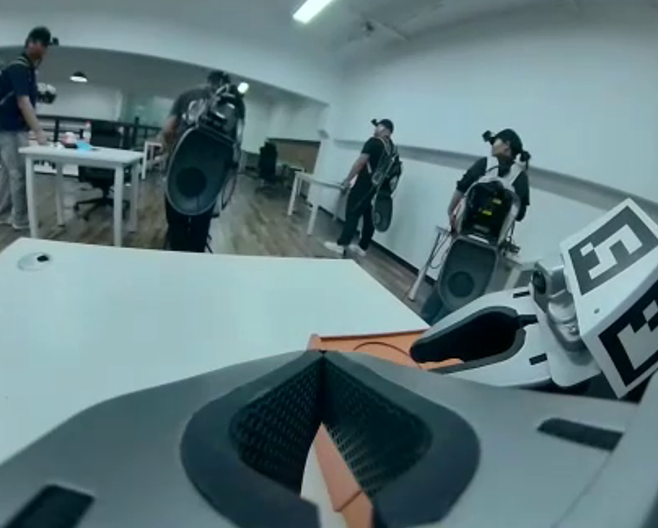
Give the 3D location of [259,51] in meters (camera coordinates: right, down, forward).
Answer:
(-1.088, -3.342, 2.963)

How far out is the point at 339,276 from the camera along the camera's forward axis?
1.859 feet

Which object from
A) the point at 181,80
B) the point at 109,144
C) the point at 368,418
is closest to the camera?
the point at 368,418

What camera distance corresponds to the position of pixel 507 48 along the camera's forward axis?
1.533 meters

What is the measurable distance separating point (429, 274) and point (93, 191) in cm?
401.3

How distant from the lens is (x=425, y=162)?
2.615 metres

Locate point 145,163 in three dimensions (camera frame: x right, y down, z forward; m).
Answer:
(-3.429, -1.790, 3.684)

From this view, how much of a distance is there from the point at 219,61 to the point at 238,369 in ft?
14.614

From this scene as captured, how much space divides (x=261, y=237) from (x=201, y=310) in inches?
98.34

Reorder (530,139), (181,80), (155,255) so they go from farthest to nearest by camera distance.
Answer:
(181,80) → (530,139) → (155,255)

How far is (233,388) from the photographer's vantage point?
0.072 m

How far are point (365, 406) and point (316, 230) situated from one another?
338.5 centimetres

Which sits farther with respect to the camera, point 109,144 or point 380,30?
point 380,30

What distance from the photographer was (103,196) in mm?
2053

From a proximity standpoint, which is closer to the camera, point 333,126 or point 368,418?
point 368,418

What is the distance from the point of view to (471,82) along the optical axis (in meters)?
1.942

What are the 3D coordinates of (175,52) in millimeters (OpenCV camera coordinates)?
(-2287, -3062, 2466)

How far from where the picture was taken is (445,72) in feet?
7.114

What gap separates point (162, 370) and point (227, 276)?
228mm

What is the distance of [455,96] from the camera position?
2136mm

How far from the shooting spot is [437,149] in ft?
7.961

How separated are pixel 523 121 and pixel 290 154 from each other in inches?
168.51

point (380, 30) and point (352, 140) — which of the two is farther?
point (352, 140)
